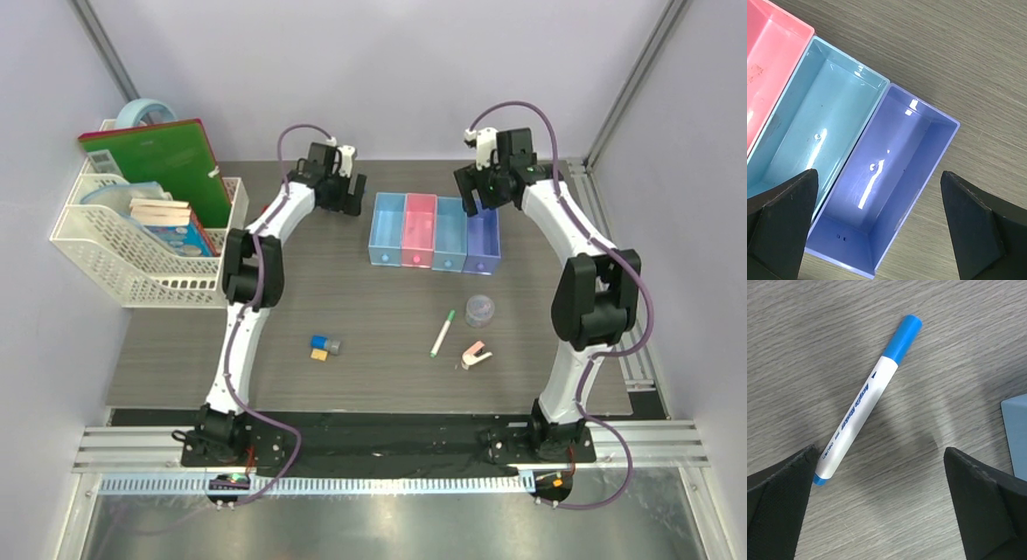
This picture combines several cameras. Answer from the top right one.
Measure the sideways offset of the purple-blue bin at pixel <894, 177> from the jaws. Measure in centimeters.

right 1.7 centimeters

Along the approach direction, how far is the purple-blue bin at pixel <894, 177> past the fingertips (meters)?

0.076 meters

